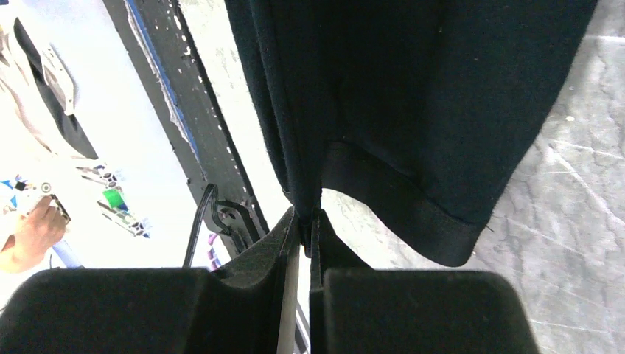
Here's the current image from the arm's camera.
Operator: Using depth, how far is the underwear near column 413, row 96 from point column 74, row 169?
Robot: 1.103 meters.
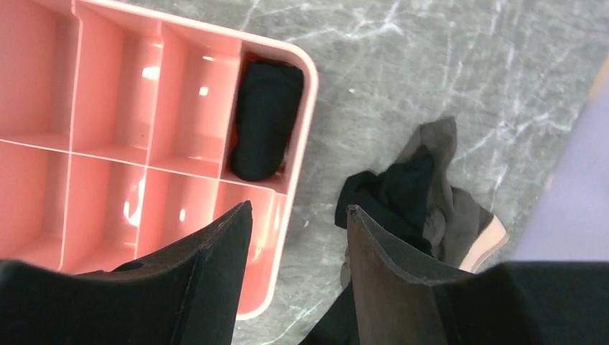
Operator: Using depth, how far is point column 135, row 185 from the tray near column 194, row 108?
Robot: 0.103 meters.
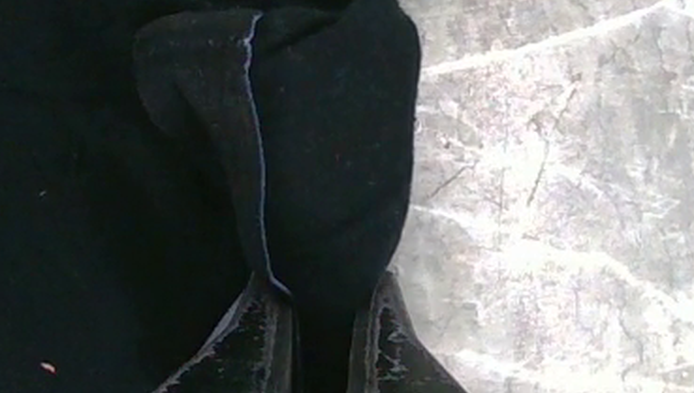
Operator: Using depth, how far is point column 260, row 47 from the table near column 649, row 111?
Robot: 0.096 meters.
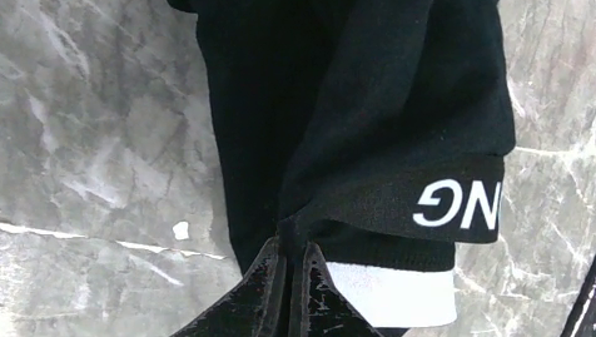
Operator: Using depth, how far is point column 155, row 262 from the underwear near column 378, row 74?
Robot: 0.117 meters.
